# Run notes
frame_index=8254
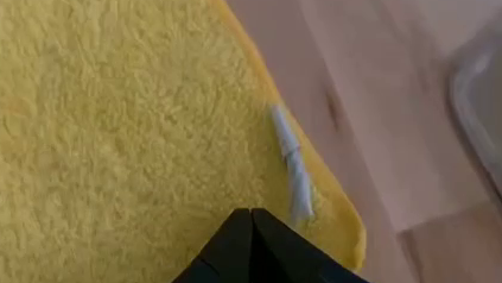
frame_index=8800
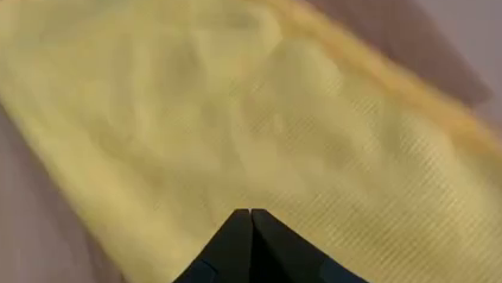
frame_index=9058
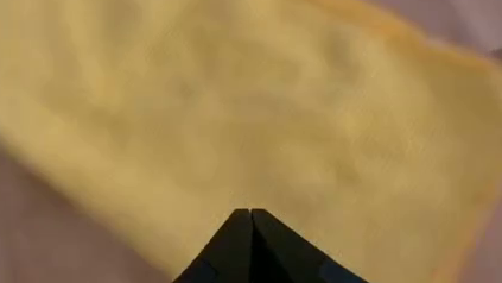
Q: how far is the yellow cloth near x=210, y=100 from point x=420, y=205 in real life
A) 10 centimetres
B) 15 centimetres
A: A
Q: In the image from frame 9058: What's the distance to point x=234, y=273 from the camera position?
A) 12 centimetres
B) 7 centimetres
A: B
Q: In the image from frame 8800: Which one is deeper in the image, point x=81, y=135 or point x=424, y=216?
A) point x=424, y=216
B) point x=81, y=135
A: B
